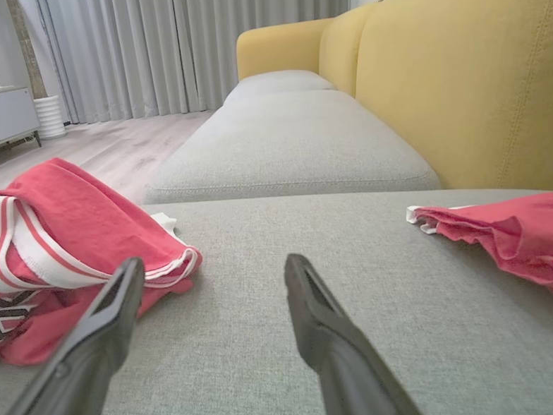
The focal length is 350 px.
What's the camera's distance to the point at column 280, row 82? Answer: 200 cm.
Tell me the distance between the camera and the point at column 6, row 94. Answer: 233 cm.
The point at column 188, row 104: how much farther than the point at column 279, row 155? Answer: 296 cm.
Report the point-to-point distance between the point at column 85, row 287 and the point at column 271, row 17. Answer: 365 cm.
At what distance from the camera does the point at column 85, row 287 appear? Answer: 21 cm.
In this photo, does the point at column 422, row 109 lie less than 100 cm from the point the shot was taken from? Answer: Yes.
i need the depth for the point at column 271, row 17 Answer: 339 cm.
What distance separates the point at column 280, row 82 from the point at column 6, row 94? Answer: 204 cm.
